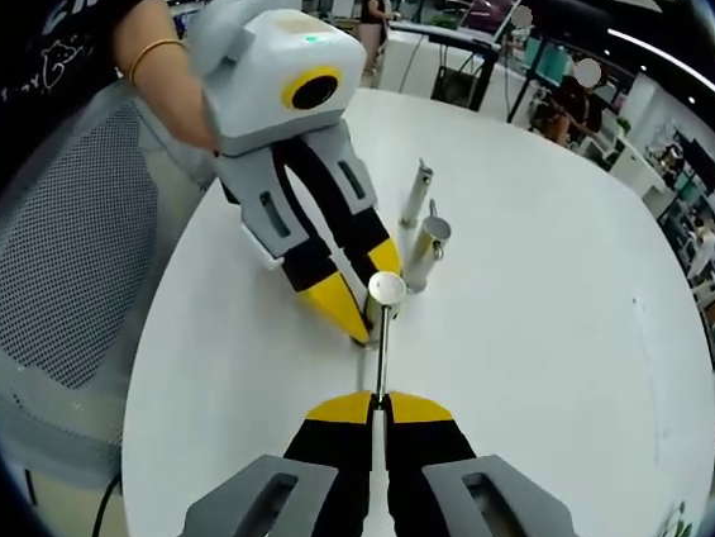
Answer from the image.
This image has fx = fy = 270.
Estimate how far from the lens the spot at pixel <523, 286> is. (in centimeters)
22.4
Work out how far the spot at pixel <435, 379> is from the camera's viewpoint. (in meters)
0.169
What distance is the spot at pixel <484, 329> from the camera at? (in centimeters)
19.4
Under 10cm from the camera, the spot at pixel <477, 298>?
no
